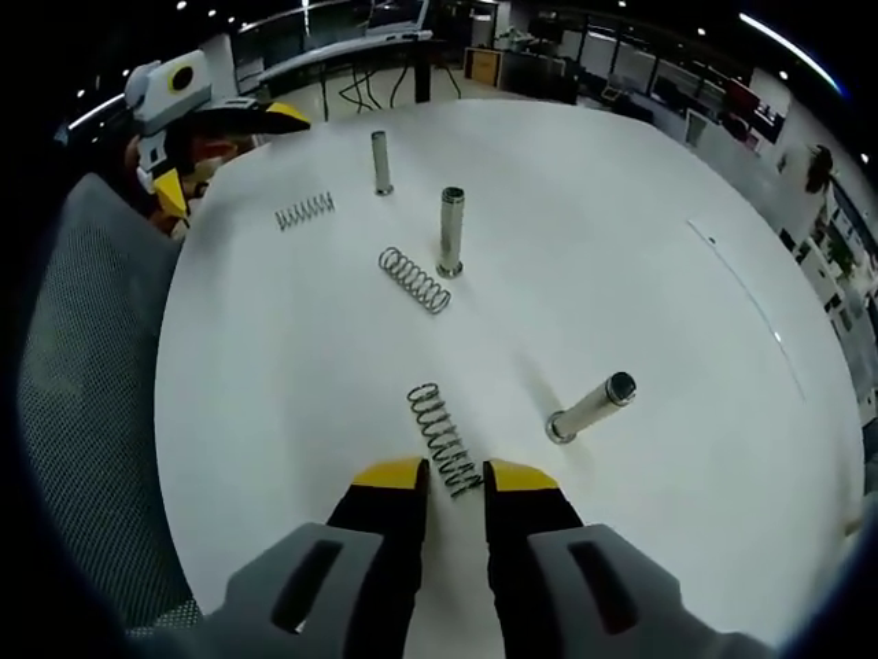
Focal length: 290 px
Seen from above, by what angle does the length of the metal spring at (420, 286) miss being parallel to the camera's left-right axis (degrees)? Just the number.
49
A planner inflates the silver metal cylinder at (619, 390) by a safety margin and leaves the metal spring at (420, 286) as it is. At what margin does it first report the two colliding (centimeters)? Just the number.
8.5
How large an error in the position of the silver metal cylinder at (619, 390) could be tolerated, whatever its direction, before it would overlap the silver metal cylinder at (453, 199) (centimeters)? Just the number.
10.2
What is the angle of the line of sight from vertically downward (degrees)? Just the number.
32
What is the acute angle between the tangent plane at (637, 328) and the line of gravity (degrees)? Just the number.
90
